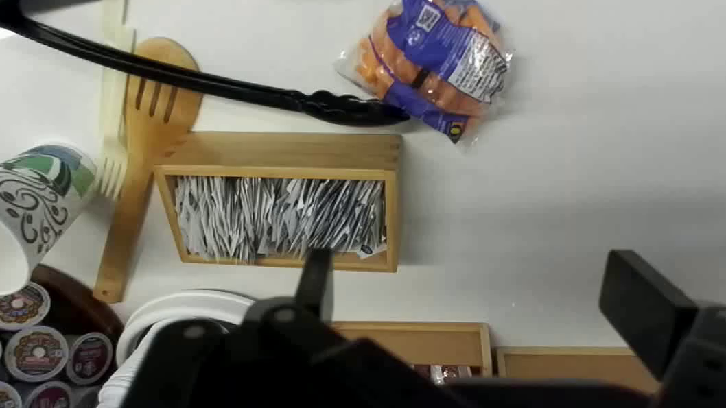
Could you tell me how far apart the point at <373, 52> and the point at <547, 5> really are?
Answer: 11.6 cm
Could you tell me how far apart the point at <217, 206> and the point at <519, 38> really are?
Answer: 24.2 cm
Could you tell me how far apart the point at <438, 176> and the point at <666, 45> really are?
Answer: 17.7 cm
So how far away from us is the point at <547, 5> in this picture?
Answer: 32.8 cm
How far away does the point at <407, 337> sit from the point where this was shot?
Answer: 48.8 cm
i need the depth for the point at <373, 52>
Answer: 33.7 cm
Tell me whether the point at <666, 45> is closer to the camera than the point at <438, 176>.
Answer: yes
